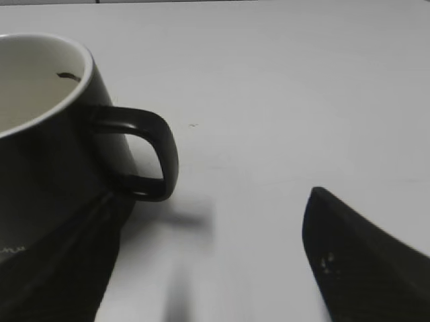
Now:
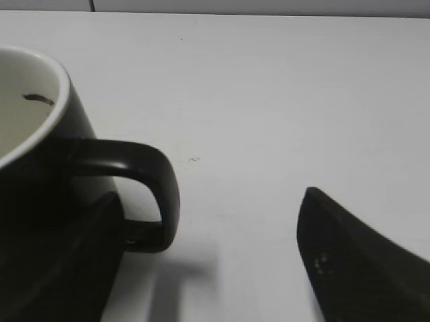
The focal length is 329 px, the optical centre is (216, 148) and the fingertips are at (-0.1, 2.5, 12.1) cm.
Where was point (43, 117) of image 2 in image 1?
[70, 89]
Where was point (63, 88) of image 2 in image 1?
[88, 67]
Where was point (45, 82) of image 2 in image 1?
[74, 63]
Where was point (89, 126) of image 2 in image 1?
[107, 96]
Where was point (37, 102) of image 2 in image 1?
[68, 79]
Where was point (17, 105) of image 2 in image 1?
[51, 82]
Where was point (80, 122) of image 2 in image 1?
[101, 93]
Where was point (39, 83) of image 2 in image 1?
[70, 63]
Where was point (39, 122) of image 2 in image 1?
[66, 93]
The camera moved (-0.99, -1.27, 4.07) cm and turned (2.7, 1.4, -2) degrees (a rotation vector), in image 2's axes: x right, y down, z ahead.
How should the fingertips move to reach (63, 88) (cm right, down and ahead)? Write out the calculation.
Match in image 1: (88, 67)
Lens distortion: small
Corrected for the turn = (88, 67) rotated by (-2.7, -1.4, 2) degrees = (83, 78)
Shift in x = 83 - 63 = 20 px
Pixels from centre = 83 - 216 = -133 px
Depth = (focal length × move right - pixels from centre × move ahead) / shift = (329 × (-0.99) - (-133) × 4.07) / 20 = (-325.71 - (-541.31)) / 20 = 215.6 / 20 = 10.8 cm
Right of the camera = (x - centre x) × depth / focal length = (63 - 216) × 10.8 / 329 = -5.0 cm
Down from the camera = (y - centre y) × depth / focal length = (88 - 148) × 10.8 / 329 = -2.0 cm
Offset = (right, down, depth) - fingertips = (-5.0, -2.0, 10.8) - (-0.1, 2.5, 12.1) = (-4.9, -4.5, -1.3) cm
Between the fingers? no
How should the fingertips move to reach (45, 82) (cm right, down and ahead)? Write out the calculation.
Match in image 1: (74, 63)
Lens distortion: small
Corrected for the turn = (74, 63) rotated by (-2.7, -1.4, 2) degrees = (69, 74)
Shift in x = 69 - 45 = 24 px
Pixels from centre = 69 - 216 = -147 px
Depth = (focal length × move right - pixels from centre × move ahead) / shift = (329 × (-0.99) - (-147) × 4.07) / 24 = (-325.71 - (-598.29)) / 24 = 272.58 / 24 = 11.4 cm
Right of the camera = (x - centre x) × depth / focal length = (45 - 216) × 11.4 / 329 = -5.9 cm
Down from the camera = (y - centre y) × depth / focal length = (82 - 148) × 11.4 / 329 = -2.3 cm
Offset = (right, down, depth) - fingertips = (-5.9, -2.3, 11.4) - (-0.1, 2.5, 12.1) = (-5.8, -4.8, -0.7) cm
Between the fingers? no
